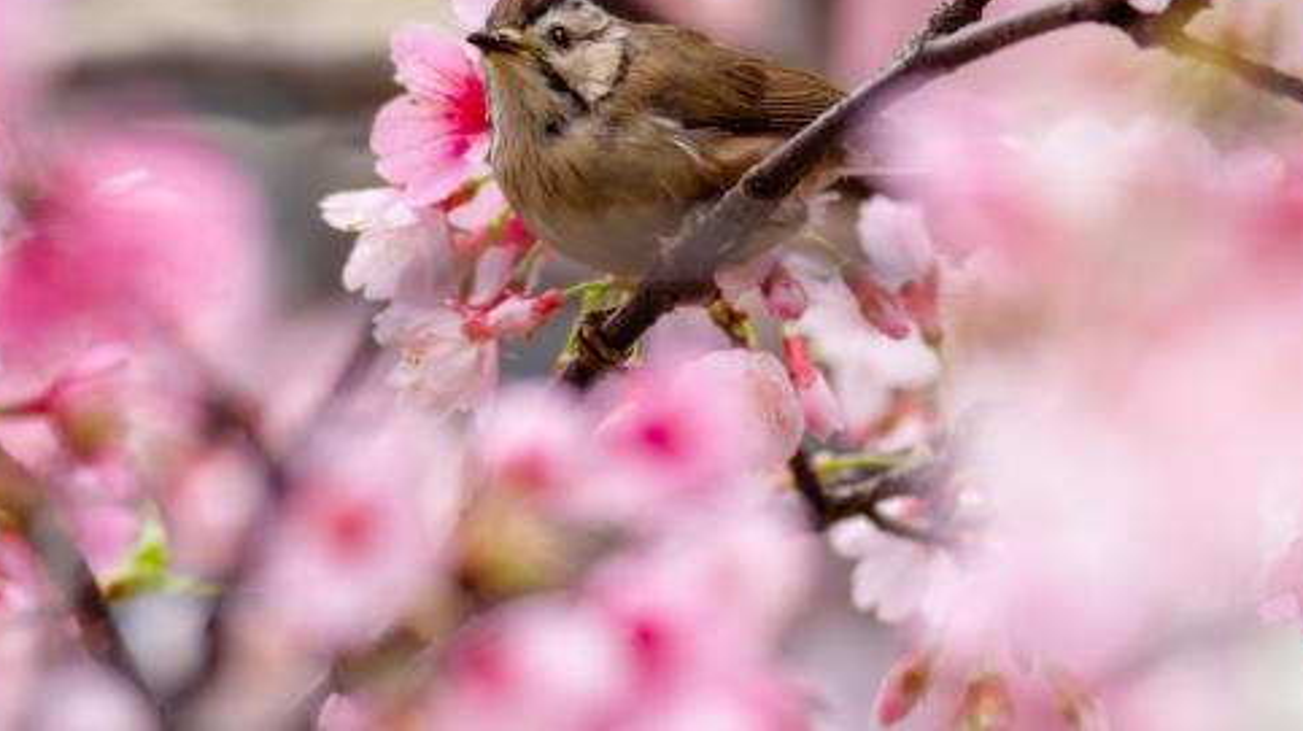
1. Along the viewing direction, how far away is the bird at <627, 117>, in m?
Approx. 0.996 m.
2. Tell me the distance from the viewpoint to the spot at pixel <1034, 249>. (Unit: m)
Approx. 0.770 m.
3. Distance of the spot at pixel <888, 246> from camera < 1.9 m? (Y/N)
Y.
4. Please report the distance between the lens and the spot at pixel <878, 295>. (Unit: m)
Approx. 0.878 m.
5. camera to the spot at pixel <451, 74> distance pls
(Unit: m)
Approx. 0.866 m.
